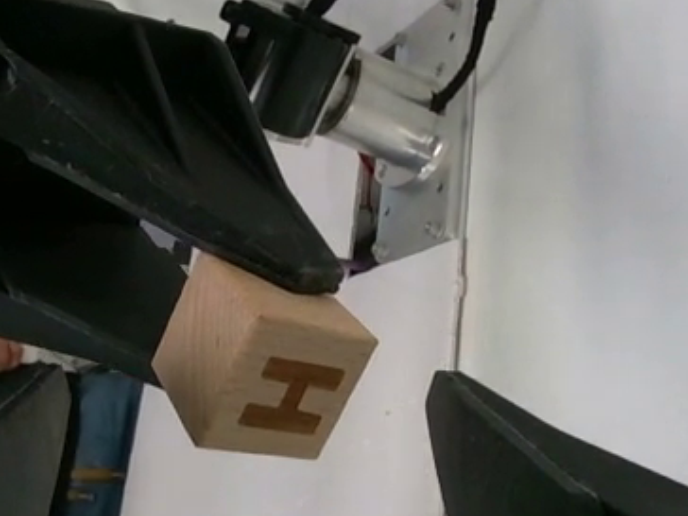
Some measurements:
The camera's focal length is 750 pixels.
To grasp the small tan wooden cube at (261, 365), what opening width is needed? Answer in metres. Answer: 0.040
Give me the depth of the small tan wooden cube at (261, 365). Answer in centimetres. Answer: 13.5
